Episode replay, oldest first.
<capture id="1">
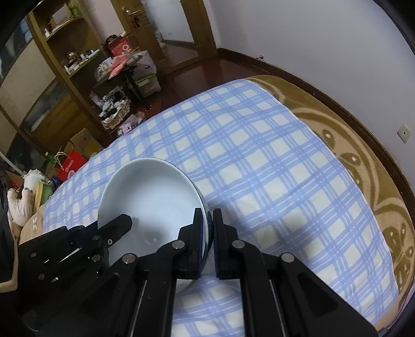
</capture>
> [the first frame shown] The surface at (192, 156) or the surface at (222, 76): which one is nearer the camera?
surface at (192, 156)
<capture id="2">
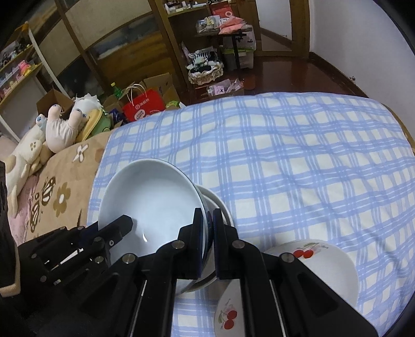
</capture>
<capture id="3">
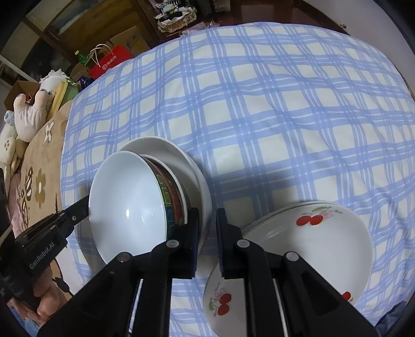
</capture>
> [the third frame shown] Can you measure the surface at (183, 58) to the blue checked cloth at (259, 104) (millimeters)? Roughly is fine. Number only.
146
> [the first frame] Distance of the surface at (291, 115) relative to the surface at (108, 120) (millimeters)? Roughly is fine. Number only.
1230
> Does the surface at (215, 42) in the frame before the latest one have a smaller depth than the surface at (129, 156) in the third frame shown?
no
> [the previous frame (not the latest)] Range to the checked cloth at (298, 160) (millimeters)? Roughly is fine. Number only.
232
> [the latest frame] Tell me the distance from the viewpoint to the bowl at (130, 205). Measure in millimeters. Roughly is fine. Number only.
158
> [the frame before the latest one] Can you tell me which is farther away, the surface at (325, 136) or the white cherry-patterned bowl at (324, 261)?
surface at (325, 136)
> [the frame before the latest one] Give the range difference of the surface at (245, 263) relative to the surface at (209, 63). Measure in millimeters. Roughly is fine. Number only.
-924
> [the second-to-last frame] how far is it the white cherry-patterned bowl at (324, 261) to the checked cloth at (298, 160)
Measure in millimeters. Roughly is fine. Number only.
163
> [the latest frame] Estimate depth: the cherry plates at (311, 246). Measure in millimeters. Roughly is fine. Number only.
128
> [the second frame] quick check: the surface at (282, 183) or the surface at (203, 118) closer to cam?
surface at (282, 183)
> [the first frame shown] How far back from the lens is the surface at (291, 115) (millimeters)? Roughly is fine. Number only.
291
